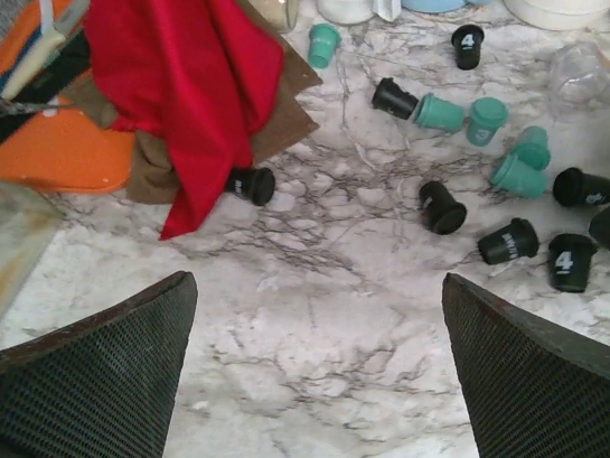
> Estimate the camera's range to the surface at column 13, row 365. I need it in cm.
About 7.1 cm.
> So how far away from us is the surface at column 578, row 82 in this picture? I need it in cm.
About 46.2 cm.
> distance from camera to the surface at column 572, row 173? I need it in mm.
About 379 mm.
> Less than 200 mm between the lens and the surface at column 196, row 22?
No.
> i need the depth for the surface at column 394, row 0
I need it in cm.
About 50.1 cm.
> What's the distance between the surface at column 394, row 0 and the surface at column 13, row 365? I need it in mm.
About 538 mm.
